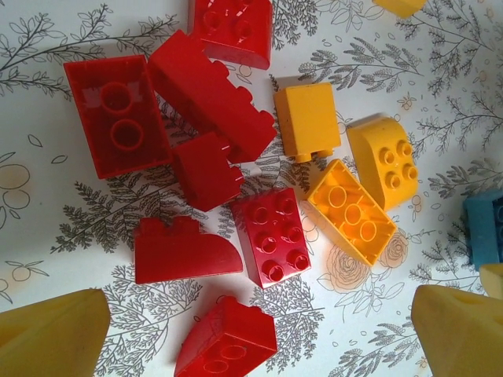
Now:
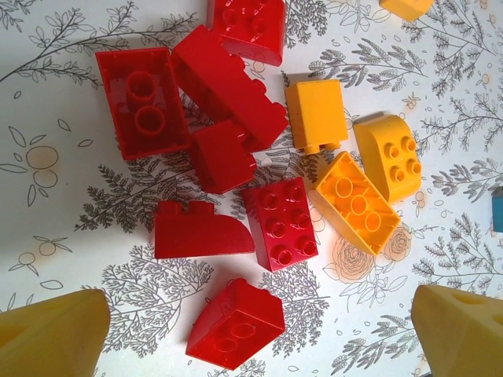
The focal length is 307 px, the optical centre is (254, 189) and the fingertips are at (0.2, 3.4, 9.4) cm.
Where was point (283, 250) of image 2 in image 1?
[274, 266]
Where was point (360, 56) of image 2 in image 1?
[352, 56]
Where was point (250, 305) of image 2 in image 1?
[239, 327]
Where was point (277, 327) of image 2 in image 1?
[268, 349]
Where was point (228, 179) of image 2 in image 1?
[213, 195]
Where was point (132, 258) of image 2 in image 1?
[114, 278]
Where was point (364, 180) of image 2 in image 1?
[358, 188]
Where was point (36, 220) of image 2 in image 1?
[8, 243]
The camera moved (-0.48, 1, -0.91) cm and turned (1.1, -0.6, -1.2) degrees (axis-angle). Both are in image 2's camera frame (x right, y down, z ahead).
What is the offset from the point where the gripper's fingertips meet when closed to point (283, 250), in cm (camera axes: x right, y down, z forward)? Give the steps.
Same point in image 1: (274, 266)
Lens distortion: small
Corrected for the turn = (274, 266) rotated by (-1.1, 0.6, 1.2) degrees = (276, 273)
Shift in y = 273 - 250 = 23 px
Pixels from centre = 273 - 189 = 84 px
Depth = (focal length · move down - pixels from centre · move ahead) / shift = (307 · 1 - 84 · (-0.91)) / 23 = (307 - (-76.44)) / 23 = 383.44 / 23 = 16.7 cm
Right of the camera = (x - centre x) · depth / focal length = (283 - 254) · 16.7 / 307 = 1.6 cm
Down from the camera = (y - centre y) · depth / focal length = (250 - 189) · 16.7 / 307 = 3.3 cm
From the fingertips = (right, down, depth) - fingertips = (1.6, 3.3, 16.7) - (0.2, 3.4, 9.4) = (1.4, -0.1, 7.3) cm
Would the fingertips close on that exact spot? no
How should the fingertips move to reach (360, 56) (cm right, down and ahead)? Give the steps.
Same point in image 1: (352, 56)
Lens distortion: small
Corrected for the turn = (352, 56) rotated by (-1.1, 0.6, 1.2) degrees = (357, 65)
Shift in y = 65 - 56 = 9 px, too small to triangulate
Estimated depth ≈ 21.5 cm
Right of the camera = (x - centre x) · depth / focal length = (360 - 254) · 21.5 / 307 = 7.4 cm
Down from the camera = (y - centre y) · depth / focal length = (56 - 189) · 21.5 / 307 = -9.3 cm
From the fingertips = (right, down, depth) - fingertips = (7.4, -9.3, 21.5) - (0.2, 3.4, 9.4) = (7.2, -12.7, 12.1) cm
Would the fingertips close on that exact spot? no
